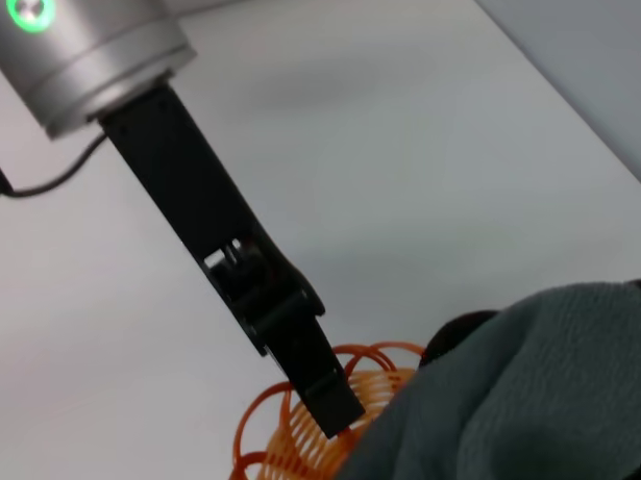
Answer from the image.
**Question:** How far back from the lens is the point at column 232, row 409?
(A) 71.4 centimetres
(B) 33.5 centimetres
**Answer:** B

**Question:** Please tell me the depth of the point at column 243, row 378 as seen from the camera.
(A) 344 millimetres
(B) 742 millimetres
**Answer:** A

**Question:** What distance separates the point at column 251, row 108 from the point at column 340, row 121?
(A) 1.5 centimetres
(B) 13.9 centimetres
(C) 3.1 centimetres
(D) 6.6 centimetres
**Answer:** D

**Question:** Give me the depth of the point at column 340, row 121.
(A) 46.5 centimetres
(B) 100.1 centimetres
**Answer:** A

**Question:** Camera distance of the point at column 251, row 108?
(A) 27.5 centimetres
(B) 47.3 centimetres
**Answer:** B

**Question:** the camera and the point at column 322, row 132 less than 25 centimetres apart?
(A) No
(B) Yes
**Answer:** A

